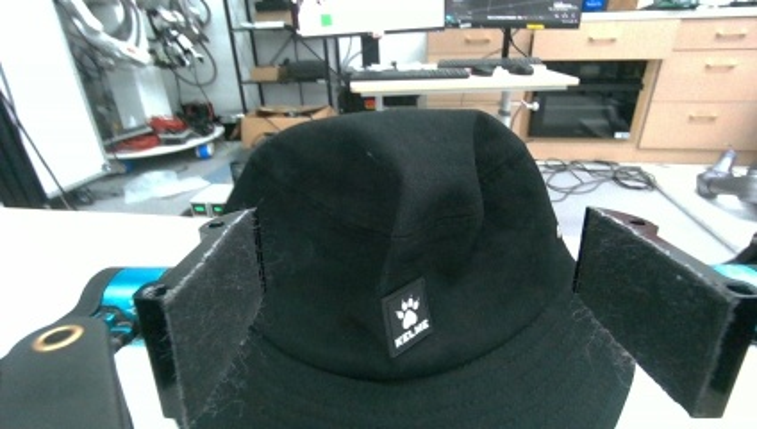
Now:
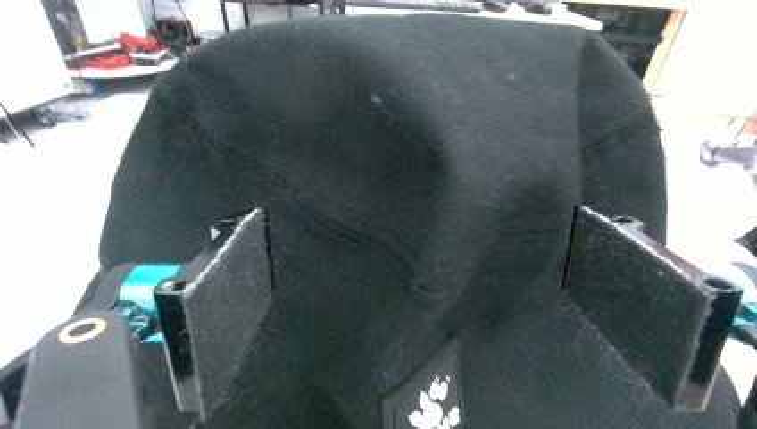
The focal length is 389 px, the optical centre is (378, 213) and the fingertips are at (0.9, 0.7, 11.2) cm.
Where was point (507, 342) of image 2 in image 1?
[459, 290]
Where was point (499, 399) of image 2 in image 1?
[455, 320]
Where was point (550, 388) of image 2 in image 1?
[491, 318]
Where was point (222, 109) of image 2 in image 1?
[287, 167]
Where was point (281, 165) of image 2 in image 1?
[319, 194]
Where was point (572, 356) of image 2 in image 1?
[503, 298]
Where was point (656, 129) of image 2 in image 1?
[529, 159]
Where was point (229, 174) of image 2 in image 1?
[289, 203]
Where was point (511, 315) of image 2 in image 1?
[459, 272]
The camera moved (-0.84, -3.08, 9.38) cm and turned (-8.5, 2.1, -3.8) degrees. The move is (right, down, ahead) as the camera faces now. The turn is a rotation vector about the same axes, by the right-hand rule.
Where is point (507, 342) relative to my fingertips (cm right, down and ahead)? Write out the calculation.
In image 1: (459, 290)
Lens distortion: small
With the camera's turn undone = (459, 290) rotated by (8.5, -2.1, 3.8) degrees = (440, 236)
Disparity in y = 236 − 342 = -106 px
Pixels from centre = 236 − 213 = 23 px
Depth = (focal length × move down − pixels from centre × move ahead) ÷ disparity = (389 × (-3.08) − 23 × 9.38) ÷ (-106) = (-1198.12 − 215.74) ÷ (-106) = -1413.86 ÷ (-106) = 13.3 cm
Right of the camera = (x − centre x) × depth ÷ focal length = (507 − 378) × 13.3 ÷ 389 = 4.4 cm
Down from the camera = (y − centre y) × depth ÷ focal length = (342 − 213) × 13.3 ÷ 389 = 4.4 cm
From the fingertips = (right, down, depth) − fingertips = (4.4, 4.4, 13.3) − (0.9, 0.7, 11.2) = (3.5, 3.7, 2.1) cm
Between the fingers? no
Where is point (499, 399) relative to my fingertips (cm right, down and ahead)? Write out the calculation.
In image 1: (455, 320)
Lens distortion: small
With the camera's turn undone = (455, 320) rotated by (8.5, -2.1, 3.8) degrees = (433, 264)
Disparity in y = 264 − 399 = -135 px
Pixels from centre = 264 − 213 = 51 px
Depth = (focal length × move down − pixels from centre × move ahead) ÷ disparity = (389 × (-3.08) − 51 × 9.38) ÷ (-135) = (-1198.12 − 478.38) ÷ (-135) = -1676.5 ÷ (-135) = 12.4 cm
Right of the camera = (x − centre x) × depth ÷ focal length = (499 − 378) × 12.4 ÷ 389 = 3.9 cm
Down from the camera = (y − centre y) × depth ÷ focal length = (399 − 213) × 12.4 ÷ 389 = 5.9 cm
From the fingertips = (right, down, depth) − fingertips = (3.9, 5.9, 12.4) − (0.9, 0.7, 11.2) = (3.0, 5.2, 1.2) cm
Between the fingers? no
